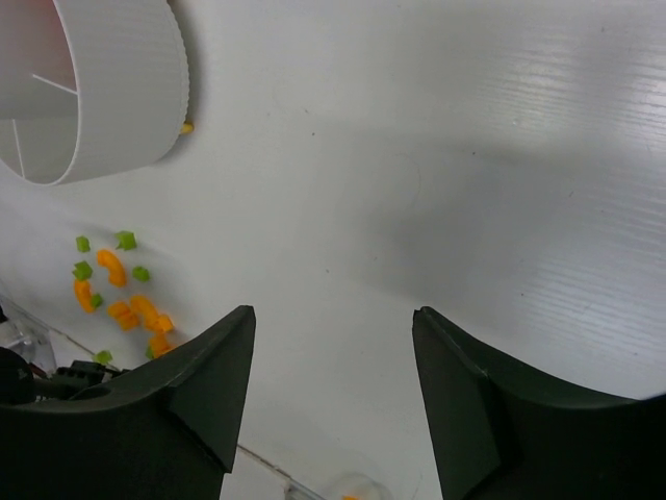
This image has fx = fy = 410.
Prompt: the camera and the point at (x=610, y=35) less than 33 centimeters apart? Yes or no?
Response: Yes.

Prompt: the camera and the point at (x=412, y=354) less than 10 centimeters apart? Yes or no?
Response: No.

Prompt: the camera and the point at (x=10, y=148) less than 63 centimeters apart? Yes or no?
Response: Yes.

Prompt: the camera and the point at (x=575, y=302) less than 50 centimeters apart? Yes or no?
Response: Yes.

